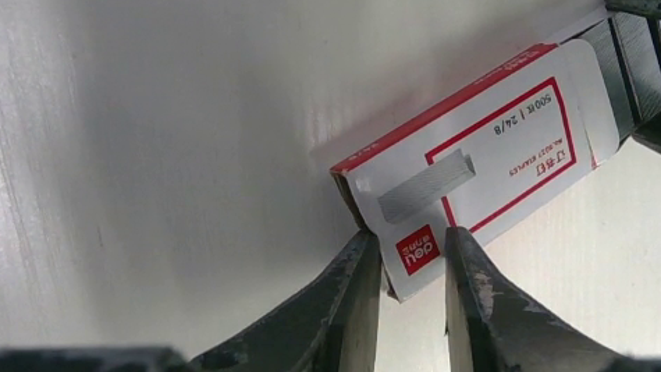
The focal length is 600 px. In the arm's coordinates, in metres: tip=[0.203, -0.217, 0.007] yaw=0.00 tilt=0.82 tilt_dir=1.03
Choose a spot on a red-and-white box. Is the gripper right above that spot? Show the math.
Red-and-white box: pixel (466, 169)
Spot straight below the gripper: (409, 240)
Offset right in the image ≈ 0.013 m
Offset up in the image ≈ 0.017 m
Image right, in the arm's axes = (cos(yaw), sin(yaw)) = (cos(0.00), sin(0.00)) = (1.000, 0.000)
Image up, in the arm's axes = (-sin(yaw), cos(yaw)) = (0.000, 1.000)
Move = offset right × image right + offset up × image up = 0.013 × (1.000, 0.000) + 0.017 × (0.000, 1.000) = (0.013, 0.017) m
Target = tip + move = (0.203, -0.217) + (0.013, 0.017) = (0.216, -0.200) m
Length of the move = √(0.013² + 0.017²) = 0.021 m
Lined up (within 0.02 m)? 0.021 ≥ 0.02, so no
